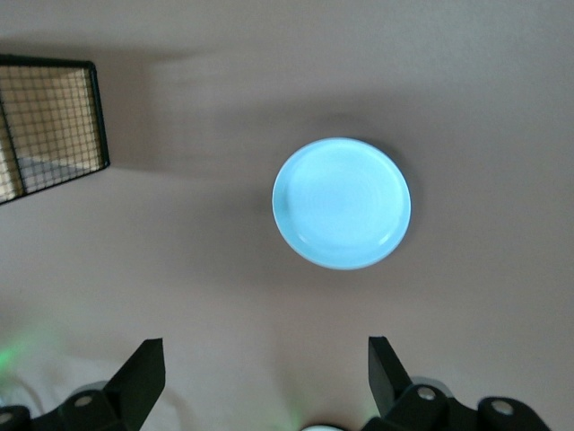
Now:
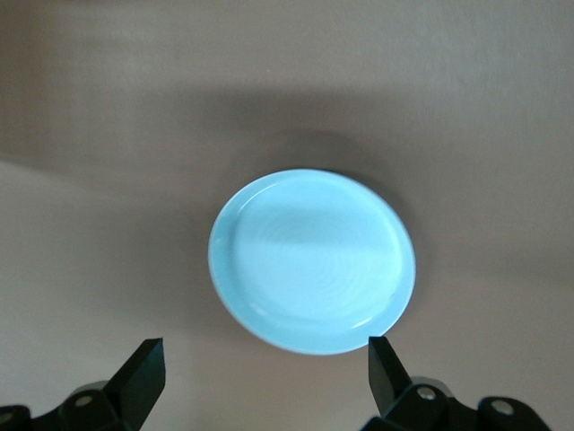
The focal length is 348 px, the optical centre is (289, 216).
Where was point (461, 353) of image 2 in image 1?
[455, 256]
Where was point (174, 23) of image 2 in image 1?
[233, 62]
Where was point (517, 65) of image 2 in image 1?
[453, 54]
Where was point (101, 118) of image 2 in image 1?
[191, 130]
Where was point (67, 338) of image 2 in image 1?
[176, 291]
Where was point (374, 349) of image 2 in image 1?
on the gripper
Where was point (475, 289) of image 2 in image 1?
[456, 207]
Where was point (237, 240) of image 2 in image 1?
[289, 198]
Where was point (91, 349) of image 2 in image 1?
[194, 297]
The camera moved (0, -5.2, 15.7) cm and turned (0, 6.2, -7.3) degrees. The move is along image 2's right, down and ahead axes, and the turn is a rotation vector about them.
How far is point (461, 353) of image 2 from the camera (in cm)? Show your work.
Match in image 1: (455, 256)
Lens distortion: small
Corrected for the turn = (455, 256) rotated by (0, -6.2, 7.3) degrees = (405, 272)
Disparity in y = 272 - 353 = -81 px
Pixels from centre = 272 - 216 = 56 px
Depth = (focal length · move down - pixels from centre · move ahead) / disparity = (348 · (-5.2) - 56 · 15.7) / (-81) = (-1809.6 - 879.2) / (-81) = -2688.8 / (-81) = 33.2 cm
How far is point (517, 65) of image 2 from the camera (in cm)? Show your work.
Match in image 1: (453, 54)
Lens distortion: small
Corrected for the turn = (453, 54) rotated by (0, -6.2, 7.3) degrees = (427, 80)
Disparity in x = 427 - 517 = -90 px
Pixels from centre = 427 - 289 = 138 px
Depth = (focal length · move right - pixels from centre · move ahead) / disparity = (348 · 0 - 138 · 15.7) / (-90) = (0 - 2166.6) / (-90) = -2166.6 / (-90) = 24.1 cm
